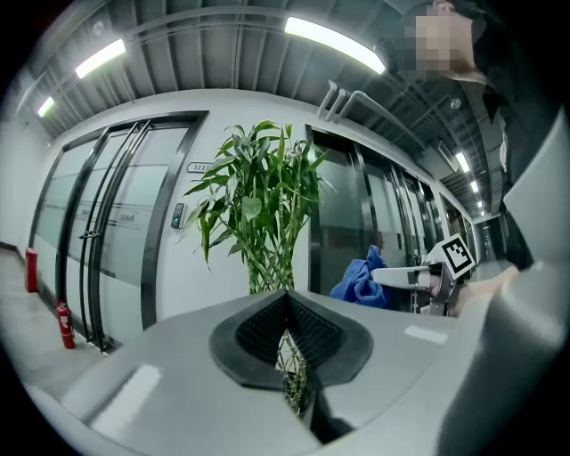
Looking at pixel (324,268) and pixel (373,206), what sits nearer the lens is pixel (324,268).
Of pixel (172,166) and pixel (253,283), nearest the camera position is pixel (253,283).
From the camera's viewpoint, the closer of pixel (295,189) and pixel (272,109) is pixel (295,189).
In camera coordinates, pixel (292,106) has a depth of 147.4 cm.
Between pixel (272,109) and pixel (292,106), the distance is 33.8 cm.
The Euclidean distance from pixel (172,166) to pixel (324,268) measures 157.1 cm.
